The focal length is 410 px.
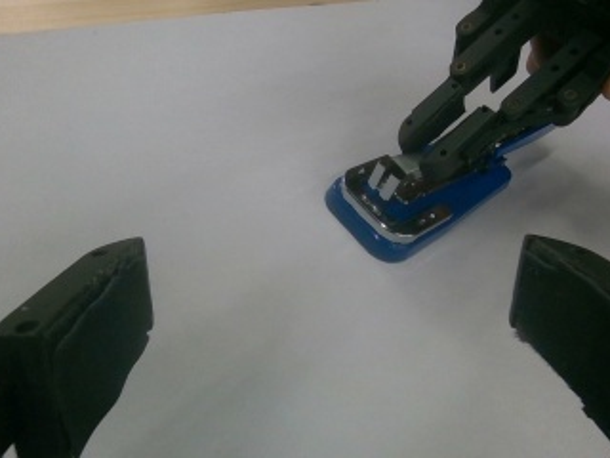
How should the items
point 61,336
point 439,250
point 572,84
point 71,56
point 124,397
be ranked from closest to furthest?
point 61,336
point 124,397
point 572,84
point 439,250
point 71,56

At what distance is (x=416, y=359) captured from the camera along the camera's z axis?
181 millimetres

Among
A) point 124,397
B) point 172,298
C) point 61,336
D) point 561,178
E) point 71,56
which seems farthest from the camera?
point 561,178

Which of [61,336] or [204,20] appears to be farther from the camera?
[204,20]

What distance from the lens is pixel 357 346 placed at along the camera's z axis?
178mm

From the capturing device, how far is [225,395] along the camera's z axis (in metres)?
0.150

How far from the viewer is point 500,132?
20.2 cm

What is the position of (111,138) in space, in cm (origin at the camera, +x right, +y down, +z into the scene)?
(-10.5, -4.9, 21.9)

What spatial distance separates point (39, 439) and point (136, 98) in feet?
0.739

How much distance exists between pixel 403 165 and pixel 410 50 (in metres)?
0.239

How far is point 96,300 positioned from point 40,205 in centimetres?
14.1

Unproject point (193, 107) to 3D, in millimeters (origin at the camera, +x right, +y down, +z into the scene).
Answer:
(-70, -75, 254)

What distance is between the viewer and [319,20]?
38.6 centimetres

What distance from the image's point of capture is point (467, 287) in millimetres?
217

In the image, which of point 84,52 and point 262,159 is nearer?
point 262,159

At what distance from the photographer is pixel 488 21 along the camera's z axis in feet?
0.698

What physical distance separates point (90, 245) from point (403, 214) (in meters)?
0.149

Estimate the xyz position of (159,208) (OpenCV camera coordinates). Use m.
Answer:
(-0.071, -0.010, 0.197)

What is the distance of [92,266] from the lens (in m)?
0.076

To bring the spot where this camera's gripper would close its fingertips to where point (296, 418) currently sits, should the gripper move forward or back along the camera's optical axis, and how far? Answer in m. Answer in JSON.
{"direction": "forward", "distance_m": 0.039}

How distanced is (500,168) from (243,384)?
0.216 metres

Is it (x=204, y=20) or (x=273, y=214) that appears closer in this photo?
(x=273, y=214)

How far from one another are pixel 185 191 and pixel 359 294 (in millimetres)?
100

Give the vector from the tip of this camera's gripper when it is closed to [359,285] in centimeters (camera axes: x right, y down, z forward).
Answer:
(2.0, 2.0, 8.6)

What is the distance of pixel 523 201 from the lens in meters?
0.280

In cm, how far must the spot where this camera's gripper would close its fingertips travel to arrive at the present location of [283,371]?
7.1

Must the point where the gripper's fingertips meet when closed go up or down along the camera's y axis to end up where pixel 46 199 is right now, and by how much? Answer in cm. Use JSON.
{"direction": "up", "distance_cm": 2.0}
